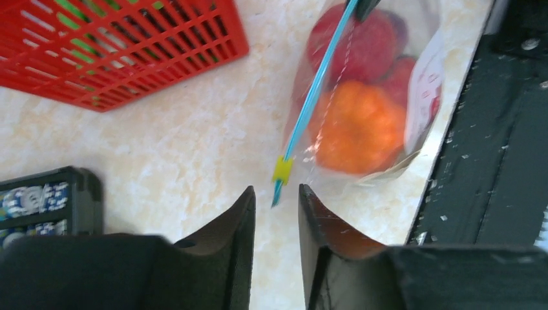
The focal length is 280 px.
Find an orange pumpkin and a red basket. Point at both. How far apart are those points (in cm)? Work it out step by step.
Orange pumpkin: at (357, 126), depth ~ 21.0 cm
Red basket: at (105, 41), depth ~ 28.4 cm
Offset in the image plane ~ 25.5 cm
Depth offset = 28.4 - 21.0 = 7.4 cm
Distance = sqrt(offset in the image plane**2 + depth offset**2) = sqrt(25.5**2 + 7.4**2) = 26.6 cm
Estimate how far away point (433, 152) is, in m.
0.34
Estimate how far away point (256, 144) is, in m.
0.38
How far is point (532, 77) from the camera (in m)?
0.33
